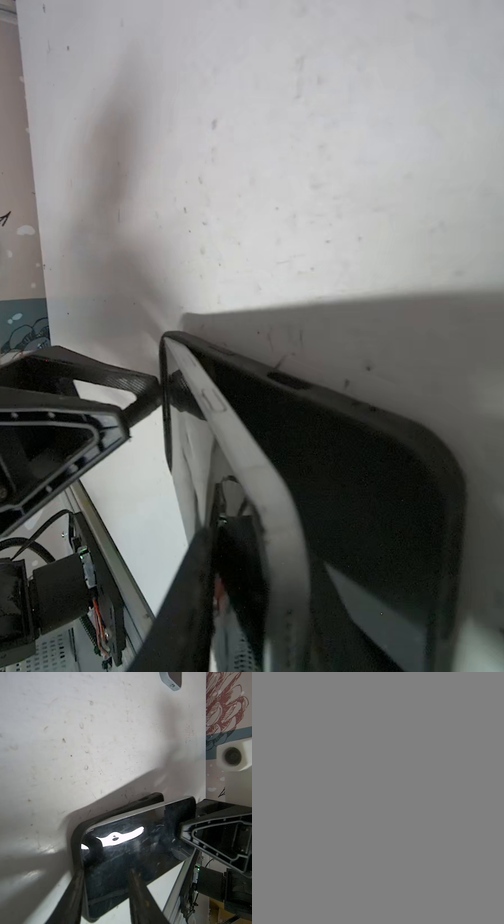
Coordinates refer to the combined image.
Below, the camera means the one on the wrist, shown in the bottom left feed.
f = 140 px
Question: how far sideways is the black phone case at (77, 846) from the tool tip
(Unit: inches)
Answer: left 0.7

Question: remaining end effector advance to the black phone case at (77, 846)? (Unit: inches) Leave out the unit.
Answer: 0.4

